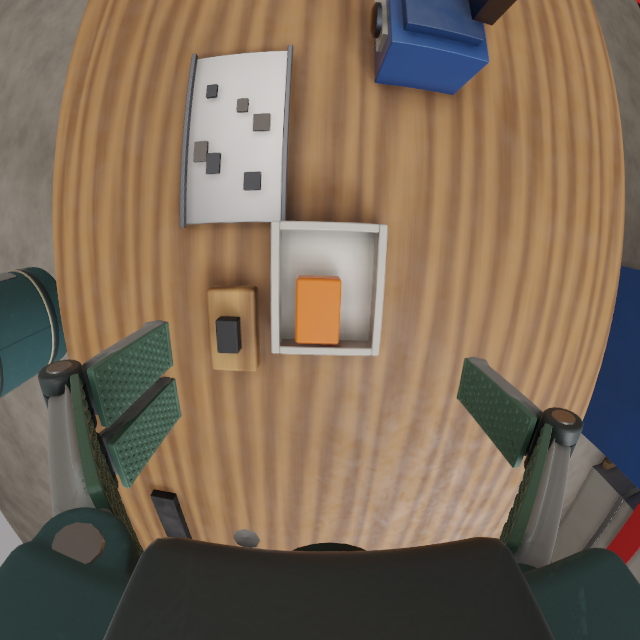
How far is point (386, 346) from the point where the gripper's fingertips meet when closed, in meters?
0.36

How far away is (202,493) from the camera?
605 mm

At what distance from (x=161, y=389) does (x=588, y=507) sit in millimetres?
2901

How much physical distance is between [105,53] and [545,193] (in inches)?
33.19

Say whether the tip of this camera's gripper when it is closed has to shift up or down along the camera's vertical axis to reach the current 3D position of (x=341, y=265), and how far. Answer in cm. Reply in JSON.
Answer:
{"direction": "up", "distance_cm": 10.8}

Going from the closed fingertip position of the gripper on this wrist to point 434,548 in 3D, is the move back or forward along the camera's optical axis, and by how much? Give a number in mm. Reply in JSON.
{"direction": "back", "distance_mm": 153}

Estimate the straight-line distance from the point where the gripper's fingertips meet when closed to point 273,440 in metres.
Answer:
0.44

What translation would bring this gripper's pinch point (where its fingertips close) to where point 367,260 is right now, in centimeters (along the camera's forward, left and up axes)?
(27.3, -6.8, 11.5)

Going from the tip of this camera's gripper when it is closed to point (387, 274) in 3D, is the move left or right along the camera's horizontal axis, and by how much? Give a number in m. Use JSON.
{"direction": "right", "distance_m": 0.104}

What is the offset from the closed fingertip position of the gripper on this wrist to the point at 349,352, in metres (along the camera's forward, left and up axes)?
(0.273, -0.042, -0.013)

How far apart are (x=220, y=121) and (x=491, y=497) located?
0.94m

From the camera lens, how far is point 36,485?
1.70 m

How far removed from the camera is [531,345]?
516mm

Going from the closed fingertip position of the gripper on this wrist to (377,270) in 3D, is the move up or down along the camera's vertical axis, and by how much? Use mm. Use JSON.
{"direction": "up", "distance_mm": 96}

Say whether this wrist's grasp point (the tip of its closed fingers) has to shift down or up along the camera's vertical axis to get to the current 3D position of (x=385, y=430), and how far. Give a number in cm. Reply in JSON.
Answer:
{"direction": "down", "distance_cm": 16.9}

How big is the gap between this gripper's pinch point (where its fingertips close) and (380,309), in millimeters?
273

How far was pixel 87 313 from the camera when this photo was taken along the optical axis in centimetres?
49.5

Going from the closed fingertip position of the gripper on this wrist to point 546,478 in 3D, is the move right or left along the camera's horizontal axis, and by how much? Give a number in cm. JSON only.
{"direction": "right", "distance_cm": 6.9}

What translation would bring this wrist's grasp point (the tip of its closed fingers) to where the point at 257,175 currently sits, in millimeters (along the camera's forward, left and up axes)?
(246, 87, 235)

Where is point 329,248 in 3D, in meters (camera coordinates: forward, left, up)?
(0.442, -0.013, 0.099)
